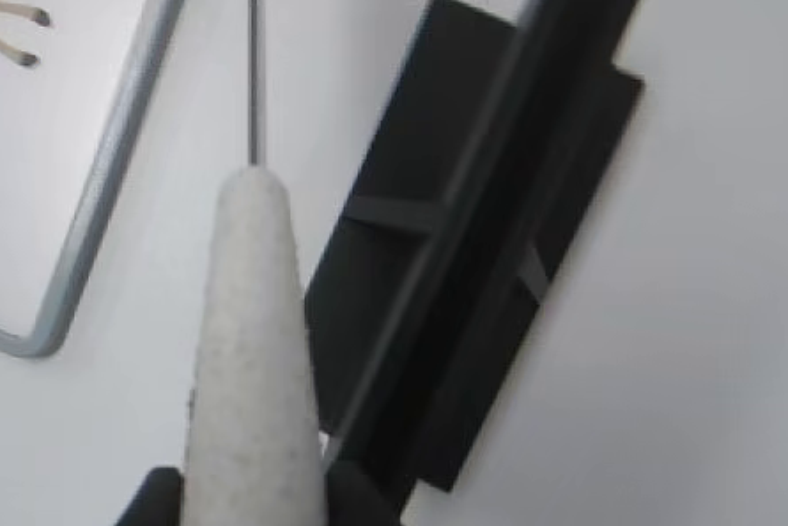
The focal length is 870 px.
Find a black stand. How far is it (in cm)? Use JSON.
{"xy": [507, 116], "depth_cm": 19.0}
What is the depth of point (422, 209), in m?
0.220
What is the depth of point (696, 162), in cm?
30.0
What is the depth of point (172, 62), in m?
0.318
